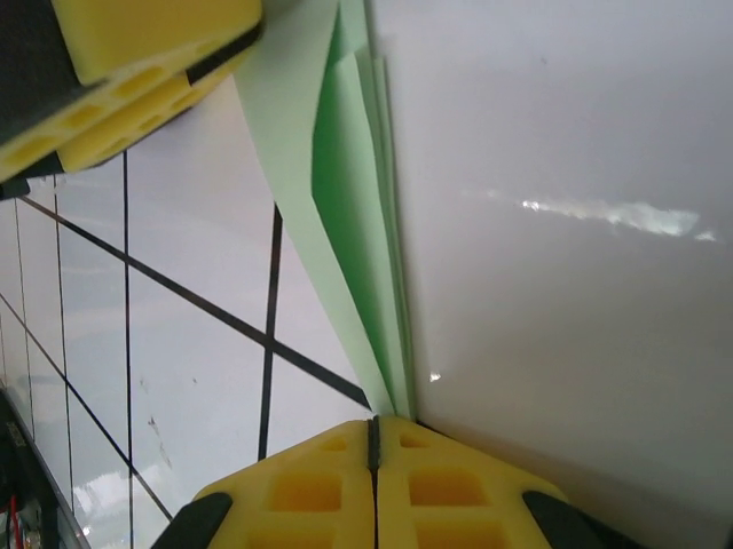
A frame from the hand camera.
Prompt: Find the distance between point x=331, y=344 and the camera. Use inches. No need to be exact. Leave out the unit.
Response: 4

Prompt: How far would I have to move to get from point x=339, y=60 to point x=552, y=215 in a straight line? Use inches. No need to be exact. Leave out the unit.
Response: 2

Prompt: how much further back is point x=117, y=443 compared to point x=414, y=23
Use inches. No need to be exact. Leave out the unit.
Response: 5

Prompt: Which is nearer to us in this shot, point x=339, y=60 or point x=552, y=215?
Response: point x=552, y=215

